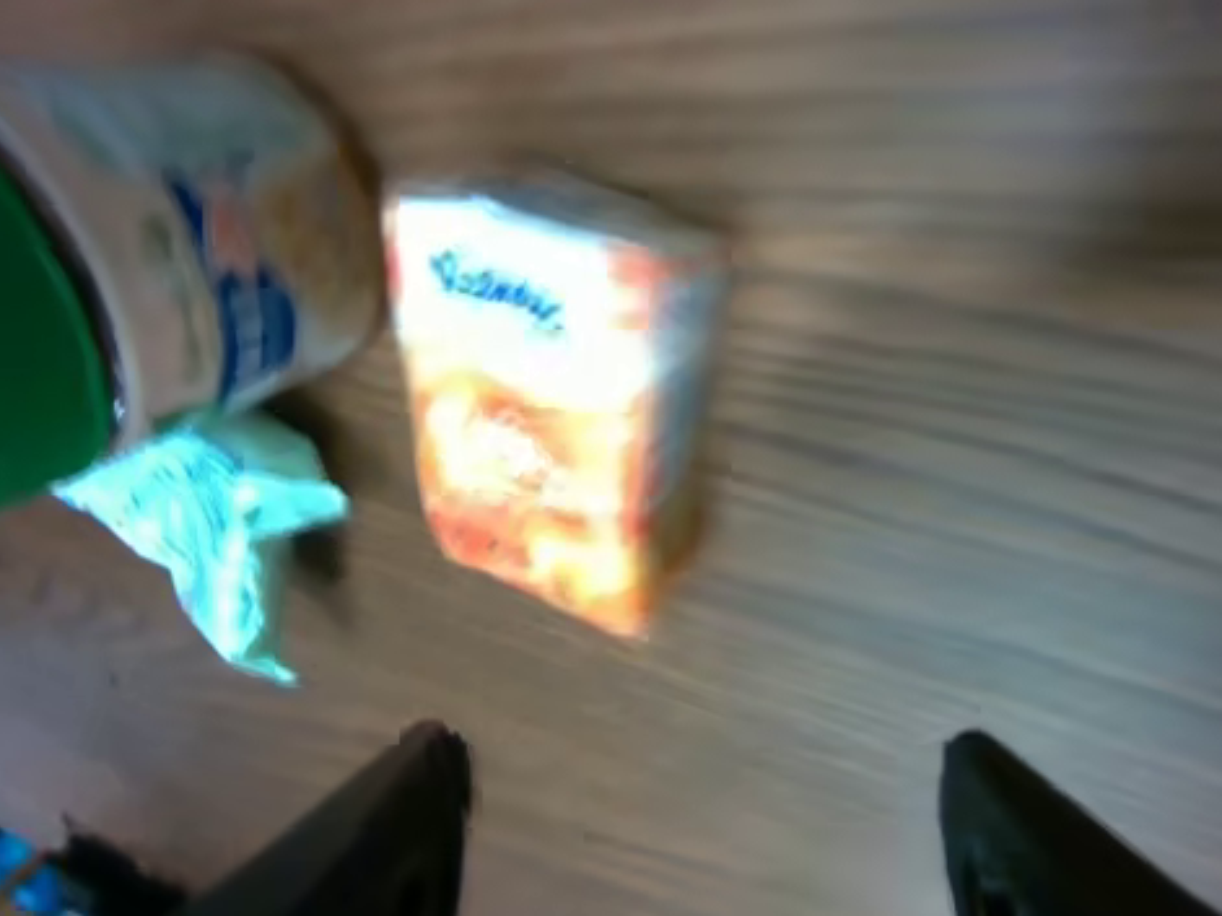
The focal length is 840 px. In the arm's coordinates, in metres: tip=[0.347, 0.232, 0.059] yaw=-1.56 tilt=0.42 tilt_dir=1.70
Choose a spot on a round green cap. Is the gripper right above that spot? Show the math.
Round green cap: pixel (9, 408)
Spot straight below the gripper: (884, 491)
Offset right in the picture ≈ -0.111 m
Offset up in the picture ≈ 0.026 m
Picture right, in the arm's axes = (cos(yaw), sin(yaw)) = (cos(-1.56), sin(-1.56)) = (0.011, -1.000)
Picture up, in the arm's axes = (-sin(yaw), cos(yaw)) = (1.000, 0.011)
Move = offset right * picture right + offset up * picture up = -0.111 * (0.011, -1.000) + 0.026 * (1.000, 0.011) = (0.025, 0.111) m
Target = tip + move = (0.347, 0.232) + (0.025, 0.111) = (0.372, 0.343) m
Length of the move = sqrt(0.025^2 + 0.111^2) = 0.114 m
Lined up (within 0.02 m)? 0.114 >= 0.02, so no
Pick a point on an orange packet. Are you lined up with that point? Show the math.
Orange packet: pixel (556, 284)
Spot straight below the gripper: (884, 491)
Offset right in the picture ≈ -0.046 m
Offset up in the picture ≈ 0.039 m
Picture right, in the arm's axes = (cos(yaw), sin(yaw)) = (cos(-1.56), sin(-1.56)) = (0.011, -1.000)
Picture up, in the arm's axes = (-sin(yaw), cos(yaw)) = (1.000, 0.011)
Move = offset right * picture right + offset up * picture up = -0.046 * (0.011, -1.000) + 0.039 * (1.000, 0.011) = (0.038, 0.046) m
Target = tip + move = (0.347, 0.232) + (0.038, 0.046) = (0.385, 0.278) m
Length of the move = sqrt(0.038^2 + 0.046^2) = 0.060 m
Lined up (within 0.02 m)? 0.060 >= 0.02, so no
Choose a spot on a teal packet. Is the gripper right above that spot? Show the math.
Teal packet: pixel (208, 499)
Spot straight below the gripper: (884, 491)
Offset right in the picture ≈ -0.149 m
Offset up in the picture ≈ -0.022 m
Picture right, in the arm's axes = (cos(yaw), sin(yaw)) = (cos(-1.56), sin(-1.56)) = (0.011, -1.000)
Picture up, in the arm's axes = (-sin(yaw), cos(yaw)) = (1.000, 0.011)
Move = offset right * picture right + offset up * picture up = -0.149 * (0.011, -1.000) + (-0.022) * (1.000, 0.011) = (-0.024, 0.149) m
Target = tip + move = (0.347, 0.232) + (-0.024, 0.149) = (0.323, 0.381) m
Length of the move = sqrt((-0.024)^2 + 0.149^2) = 0.151 m
Lined up (within 0.02 m)? 0.151 >= 0.02, so no
